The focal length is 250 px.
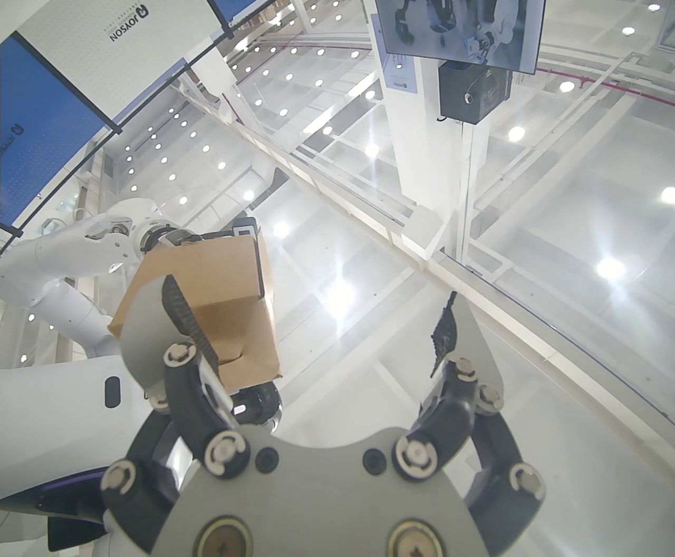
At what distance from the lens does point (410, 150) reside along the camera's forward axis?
3.852 metres

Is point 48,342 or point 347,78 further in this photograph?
point 347,78

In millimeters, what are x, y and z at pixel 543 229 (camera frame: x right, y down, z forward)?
(4147, -1017, 4518)

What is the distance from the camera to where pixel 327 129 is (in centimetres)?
684.6

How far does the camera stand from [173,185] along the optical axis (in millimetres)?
7006

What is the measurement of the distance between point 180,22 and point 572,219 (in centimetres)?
638.8

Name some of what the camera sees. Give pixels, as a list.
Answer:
- carton (212, 285)

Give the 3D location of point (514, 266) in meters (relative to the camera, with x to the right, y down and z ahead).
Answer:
(3.737, -0.328, 4.761)

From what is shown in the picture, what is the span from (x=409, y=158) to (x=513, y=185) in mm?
2892

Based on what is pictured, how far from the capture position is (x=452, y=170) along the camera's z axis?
13.355ft

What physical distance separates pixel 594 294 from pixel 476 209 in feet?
8.337

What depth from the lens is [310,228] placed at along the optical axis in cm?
655.0

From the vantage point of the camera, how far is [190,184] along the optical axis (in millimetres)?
6977

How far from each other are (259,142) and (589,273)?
7705mm

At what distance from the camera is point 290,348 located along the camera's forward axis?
217.17 inches

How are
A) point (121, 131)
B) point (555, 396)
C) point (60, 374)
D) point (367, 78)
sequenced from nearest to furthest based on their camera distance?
point (60, 374)
point (121, 131)
point (555, 396)
point (367, 78)

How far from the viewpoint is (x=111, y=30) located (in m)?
1.812

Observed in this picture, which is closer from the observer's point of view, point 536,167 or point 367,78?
point 536,167
